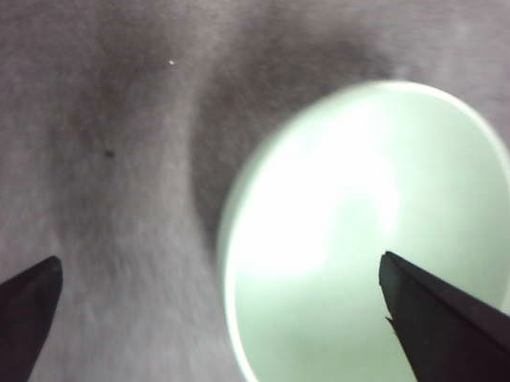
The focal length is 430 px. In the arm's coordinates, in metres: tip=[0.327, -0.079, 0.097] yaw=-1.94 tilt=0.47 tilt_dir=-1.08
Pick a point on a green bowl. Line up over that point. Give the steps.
Green bowl: pixel (367, 238)
Spot straight below the gripper: (173, 228)
Gap right in the image ≈ 0.101 m
Gap up in the image ≈ -0.011 m
Image right, in the arm's axes = (cos(yaw), sin(yaw)) = (cos(-1.94), sin(-1.94)) = (-0.361, -0.933)
Image up, in the arm's axes = (-sin(yaw), cos(yaw)) = (0.933, -0.361)
Move = gap right × image right + gap up × image up = 0.101 × (-0.361, -0.933) + (-0.011) × (0.933, -0.361) = (-0.047, -0.090) m
Goal = tip + move = (0.327, -0.079) + (-0.047, -0.090) = (0.280, -0.169) m
Length of the move = √((-0.047)² + (-0.090)²) = 0.102 m
Lined up before the move (within 0.02 m)? 0.102 ≥ 0.02, so no
